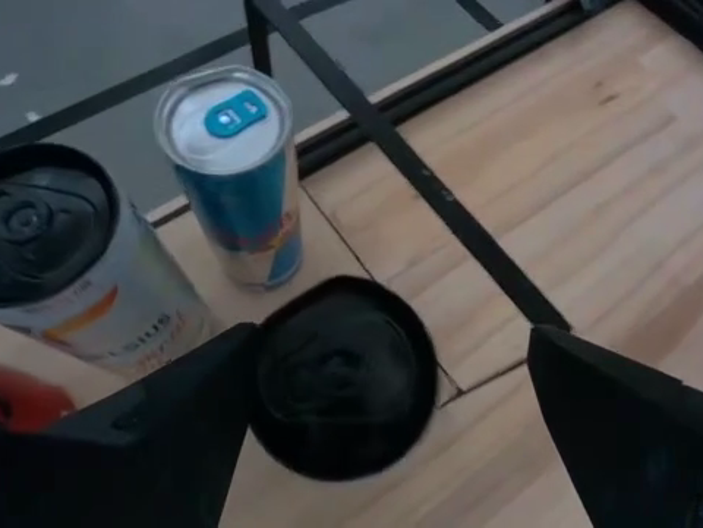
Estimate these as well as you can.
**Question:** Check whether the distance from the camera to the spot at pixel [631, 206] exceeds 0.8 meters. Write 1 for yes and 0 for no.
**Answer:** 0

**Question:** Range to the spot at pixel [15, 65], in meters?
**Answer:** About 1.490 meters from the camera.

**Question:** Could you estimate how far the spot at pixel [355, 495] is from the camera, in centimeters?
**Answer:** 29.6 centimeters from the camera.

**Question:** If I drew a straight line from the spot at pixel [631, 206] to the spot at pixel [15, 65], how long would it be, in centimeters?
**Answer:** Looks like 178.2 centimeters.

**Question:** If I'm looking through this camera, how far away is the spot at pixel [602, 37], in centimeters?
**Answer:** 47.1 centimeters.

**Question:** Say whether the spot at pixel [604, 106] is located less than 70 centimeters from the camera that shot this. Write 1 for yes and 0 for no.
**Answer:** 1

